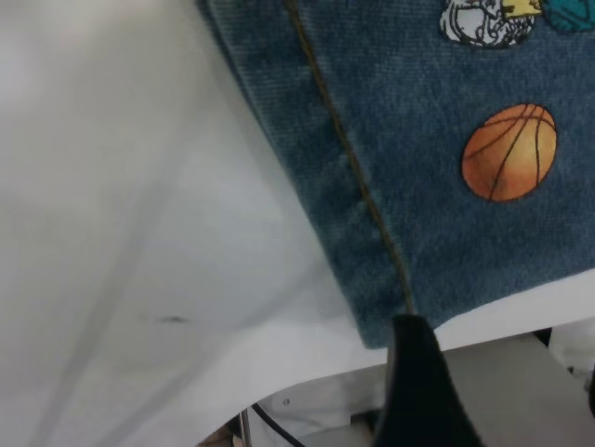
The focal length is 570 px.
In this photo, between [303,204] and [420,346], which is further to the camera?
[303,204]

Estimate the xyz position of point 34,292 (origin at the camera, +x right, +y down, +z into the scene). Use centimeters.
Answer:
(-7.0, 1.6, 15.0)

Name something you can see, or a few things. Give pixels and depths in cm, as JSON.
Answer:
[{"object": "leg hem", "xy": [372, 214], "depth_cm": 16.0}]

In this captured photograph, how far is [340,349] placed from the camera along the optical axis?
0.613 ft

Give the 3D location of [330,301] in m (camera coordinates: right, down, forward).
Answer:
(0.008, 0.022, 0.177)

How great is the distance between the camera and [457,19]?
143mm

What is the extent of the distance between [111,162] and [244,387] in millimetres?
84

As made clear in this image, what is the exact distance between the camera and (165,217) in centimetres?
15.0

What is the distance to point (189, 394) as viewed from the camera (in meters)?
0.179

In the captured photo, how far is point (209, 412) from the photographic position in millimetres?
184

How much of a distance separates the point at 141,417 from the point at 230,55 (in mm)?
113

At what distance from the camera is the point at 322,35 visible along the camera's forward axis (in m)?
0.136

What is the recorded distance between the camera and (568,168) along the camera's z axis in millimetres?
173

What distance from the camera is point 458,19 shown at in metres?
0.143

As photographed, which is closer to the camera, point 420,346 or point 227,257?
point 420,346

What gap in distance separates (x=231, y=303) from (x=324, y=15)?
0.083 m

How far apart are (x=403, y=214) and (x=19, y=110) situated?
101mm
